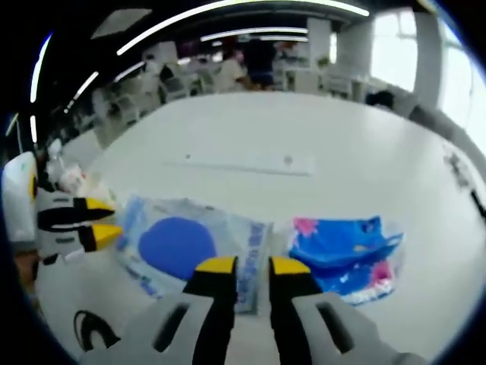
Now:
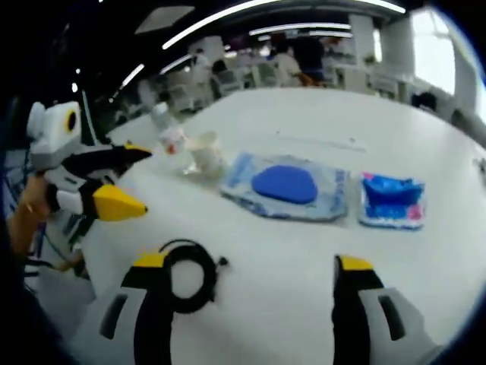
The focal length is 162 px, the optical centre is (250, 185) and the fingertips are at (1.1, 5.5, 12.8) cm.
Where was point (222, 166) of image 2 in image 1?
[116, 212]
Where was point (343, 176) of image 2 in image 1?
[261, 235]
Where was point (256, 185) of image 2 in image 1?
[142, 250]
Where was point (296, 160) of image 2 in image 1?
[194, 208]
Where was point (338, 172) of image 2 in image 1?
[254, 226]
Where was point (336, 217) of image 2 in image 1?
[242, 313]
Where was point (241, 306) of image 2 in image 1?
out of view
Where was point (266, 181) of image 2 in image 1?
[154, 244]
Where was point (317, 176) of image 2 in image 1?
[220, 237]
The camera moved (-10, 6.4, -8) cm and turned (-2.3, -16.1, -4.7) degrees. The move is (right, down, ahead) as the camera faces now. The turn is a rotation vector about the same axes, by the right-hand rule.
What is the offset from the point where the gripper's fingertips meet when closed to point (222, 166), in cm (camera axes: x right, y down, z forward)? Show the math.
In image 1: (116, 212)
Lens distortion: too large to triangulate
Depth by eye ~ 32.1 cm
Right of the camera = (x - centre x) * depth / focal length = (222 - 250) * 32.1 / 162 = -5.5 cm
Down from the camera = (y - centre y) * depth / focal length = (166 - 185) * 32.1 / 162 = -3.8 cm
From the fingertips = (right, down, depth) - fingertips = (-5.5, -3.8, 32.1) - (1.1, 5.5, 12.8) = (-6.6, -9.3, 19.3) cm
If I closed now, would that point be between the fingertips? no
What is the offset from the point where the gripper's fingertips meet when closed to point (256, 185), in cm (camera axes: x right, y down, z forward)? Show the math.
In image 1: (142, 250)
Lens distortion: too large to triangulate
Depth by eye ~ 27.2 cm
Right of the camera = (x - centre x) * depth / focal length = (256 - 250) * 27.2 / 162 = 1.0 cm
Down from the camera = (y - centre y) * depth / focal length = (185 - 185) * 27.2 / 162 = 0.0 cm
From the fingertips = (right, down, depth) - fingertips = (1.0, 0.0, 27.2) - (1.1, 5.5, 12.8) = (-0.1, -5.5, 14.4) cm
If I closed now, would that point be between the fingertips? no
